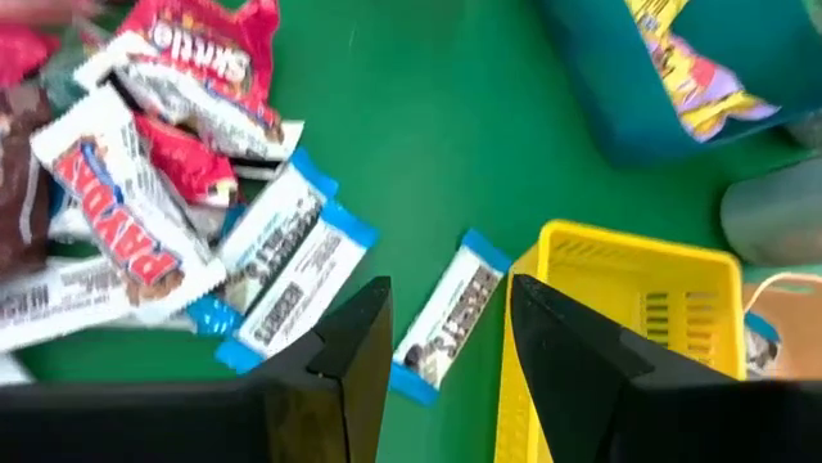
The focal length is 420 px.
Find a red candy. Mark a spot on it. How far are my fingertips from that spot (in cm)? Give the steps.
Where the fingertips would meet: pixel (450, 302), depth: about 10.9 cm
Red candy: pixel (198, 171), depth: about 19.5 cm
Ahead = object depth - fingertip depth = 19.5 - 10.9 = 8.6 cm
Right of the fingertips: about -10.9 cm
Down from the fingertips: about -4.6 cm
Total distance = sqrt(ahead^2 + right^2 + down^2) = sqrt(8.6^2 + (-10.9)^2 + (-4.6)^2) = 14.6 cm
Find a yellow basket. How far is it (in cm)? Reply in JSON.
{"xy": [663, 287], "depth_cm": 24.3}
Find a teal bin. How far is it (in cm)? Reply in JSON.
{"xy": [752, 34], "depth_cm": 27.0}
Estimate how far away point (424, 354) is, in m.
0.215
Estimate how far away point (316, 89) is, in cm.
24.0
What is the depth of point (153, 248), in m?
0.172
